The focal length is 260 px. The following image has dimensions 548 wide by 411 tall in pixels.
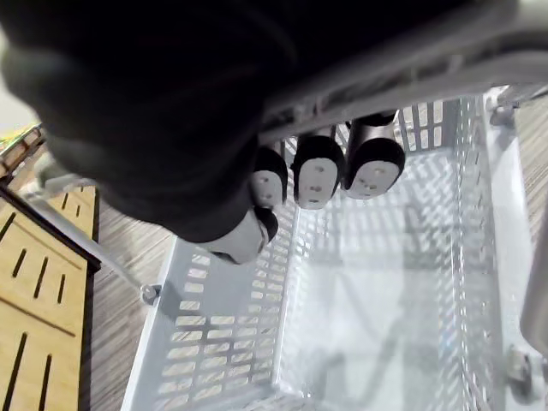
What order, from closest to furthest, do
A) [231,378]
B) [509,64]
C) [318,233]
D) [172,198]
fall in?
[509,64], [172,198], [231,378], [318,233]

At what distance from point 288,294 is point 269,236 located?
0.865 ft

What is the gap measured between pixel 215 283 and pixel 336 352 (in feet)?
0.587

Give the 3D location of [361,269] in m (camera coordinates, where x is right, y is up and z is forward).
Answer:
(0.126, -0.072, 0.345)

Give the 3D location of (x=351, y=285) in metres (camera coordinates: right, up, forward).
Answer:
(0.112, -0.093, 0.344)

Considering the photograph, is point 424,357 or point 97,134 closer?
point 97,134

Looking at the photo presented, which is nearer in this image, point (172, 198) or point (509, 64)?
point (509, 64)

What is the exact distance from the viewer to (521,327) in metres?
0.084

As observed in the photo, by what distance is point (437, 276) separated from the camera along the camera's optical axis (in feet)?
1.005

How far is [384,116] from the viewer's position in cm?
9.2

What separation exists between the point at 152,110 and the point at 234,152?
0.82 inches

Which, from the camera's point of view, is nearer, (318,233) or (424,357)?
(424,357)

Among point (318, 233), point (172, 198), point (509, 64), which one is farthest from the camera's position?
point (318, 233)

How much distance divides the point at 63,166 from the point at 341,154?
0.082m

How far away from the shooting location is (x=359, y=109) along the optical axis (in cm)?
6.1

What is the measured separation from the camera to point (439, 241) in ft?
1.035

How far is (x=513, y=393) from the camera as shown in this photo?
10.4cm

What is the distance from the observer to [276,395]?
0.312 metres

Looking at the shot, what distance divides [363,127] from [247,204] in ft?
0.171

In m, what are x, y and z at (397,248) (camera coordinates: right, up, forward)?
(0.169, -0.043, 0.334)

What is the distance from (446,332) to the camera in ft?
0.927

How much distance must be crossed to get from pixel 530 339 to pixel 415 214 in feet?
0.913

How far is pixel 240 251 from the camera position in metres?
0.103
